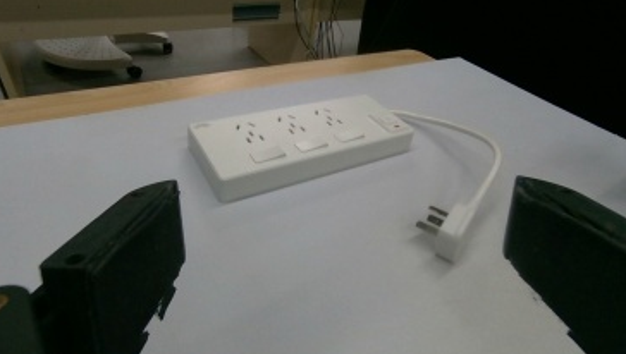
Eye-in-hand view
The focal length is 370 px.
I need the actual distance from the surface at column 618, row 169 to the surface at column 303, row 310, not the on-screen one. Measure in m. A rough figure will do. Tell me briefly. 0.42 m or so.
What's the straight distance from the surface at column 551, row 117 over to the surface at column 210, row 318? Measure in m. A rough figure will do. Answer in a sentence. The distance is about 0.52 m.
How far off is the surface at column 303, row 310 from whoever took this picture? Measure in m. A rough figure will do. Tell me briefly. Maybe 0.24 m.
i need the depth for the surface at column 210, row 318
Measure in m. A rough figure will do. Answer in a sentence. It's 0.23 m away.
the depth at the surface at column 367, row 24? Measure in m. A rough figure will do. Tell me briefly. Depth: 1.53 m.
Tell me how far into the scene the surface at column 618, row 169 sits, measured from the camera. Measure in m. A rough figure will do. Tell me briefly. About 0.44 m from the camera.
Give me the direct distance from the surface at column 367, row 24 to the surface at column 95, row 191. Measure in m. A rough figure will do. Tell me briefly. Best guess: 1.45 m.
